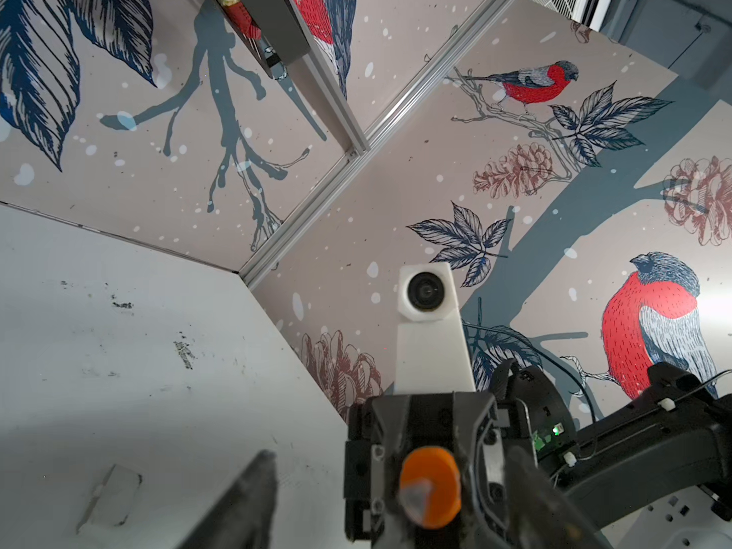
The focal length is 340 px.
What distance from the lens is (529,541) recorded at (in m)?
0.08

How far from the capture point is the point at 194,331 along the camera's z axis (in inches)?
20.47

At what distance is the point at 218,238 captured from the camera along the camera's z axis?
0.75m

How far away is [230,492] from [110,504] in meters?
0.27

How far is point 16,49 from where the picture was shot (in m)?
0.38

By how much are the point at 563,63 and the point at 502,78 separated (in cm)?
12.9

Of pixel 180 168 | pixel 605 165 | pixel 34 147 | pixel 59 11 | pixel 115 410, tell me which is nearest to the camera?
pixel 115 410

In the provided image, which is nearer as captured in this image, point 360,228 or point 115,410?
point 115,410

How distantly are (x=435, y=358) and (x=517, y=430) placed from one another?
58 millimetres

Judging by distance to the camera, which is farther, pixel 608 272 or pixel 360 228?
pixel 360 228

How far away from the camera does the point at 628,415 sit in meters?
0.28

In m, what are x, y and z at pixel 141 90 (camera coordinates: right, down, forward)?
(-0.306, -0.236, 0.480)

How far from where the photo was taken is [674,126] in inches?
24.40

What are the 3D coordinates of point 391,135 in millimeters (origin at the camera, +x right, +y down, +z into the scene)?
(65, -322, 830)

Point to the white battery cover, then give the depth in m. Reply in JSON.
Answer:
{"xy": [112, 501], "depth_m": 0.270}

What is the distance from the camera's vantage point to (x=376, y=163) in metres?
0.83

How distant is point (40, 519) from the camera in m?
0.24

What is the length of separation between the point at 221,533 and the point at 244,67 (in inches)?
24.38
